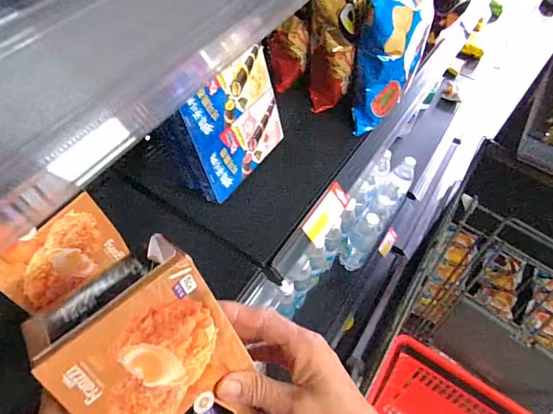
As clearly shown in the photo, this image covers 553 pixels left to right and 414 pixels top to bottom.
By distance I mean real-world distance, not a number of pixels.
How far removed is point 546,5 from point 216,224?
261.4 centimetres

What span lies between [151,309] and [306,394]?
0.136 meters

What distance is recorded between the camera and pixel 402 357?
826 millimetres

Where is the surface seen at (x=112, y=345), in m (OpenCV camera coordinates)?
(-0.101, 0.085, 0.260)

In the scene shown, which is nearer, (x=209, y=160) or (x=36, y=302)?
(x=36, y=302)

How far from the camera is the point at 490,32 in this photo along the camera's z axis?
1.915 meters

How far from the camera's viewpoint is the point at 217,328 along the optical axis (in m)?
0.305

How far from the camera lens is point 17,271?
371mm

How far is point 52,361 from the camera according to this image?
0.242m

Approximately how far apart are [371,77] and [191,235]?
0.333m

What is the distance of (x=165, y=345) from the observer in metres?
0.282

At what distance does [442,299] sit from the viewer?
88.4 centimetres

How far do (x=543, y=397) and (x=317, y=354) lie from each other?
73.8 cm

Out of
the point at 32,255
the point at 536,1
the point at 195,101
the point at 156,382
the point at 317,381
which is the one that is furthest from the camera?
the point at 536,1

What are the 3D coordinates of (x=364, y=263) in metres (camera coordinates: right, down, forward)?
(0.241, 0.153, 1.119)

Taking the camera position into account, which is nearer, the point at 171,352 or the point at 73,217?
the point at 171,352

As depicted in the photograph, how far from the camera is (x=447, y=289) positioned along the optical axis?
2.852 ft

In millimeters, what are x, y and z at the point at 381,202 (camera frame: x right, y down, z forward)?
(260, -12, 1007)

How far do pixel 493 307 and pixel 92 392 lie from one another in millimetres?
1129

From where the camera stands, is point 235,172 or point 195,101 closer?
point 195,101

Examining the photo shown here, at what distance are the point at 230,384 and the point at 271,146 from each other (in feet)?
1.137

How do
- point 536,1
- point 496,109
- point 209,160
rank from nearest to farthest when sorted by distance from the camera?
point 209,160, point 496,109, point 536,1

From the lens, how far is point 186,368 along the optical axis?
0.298 metres
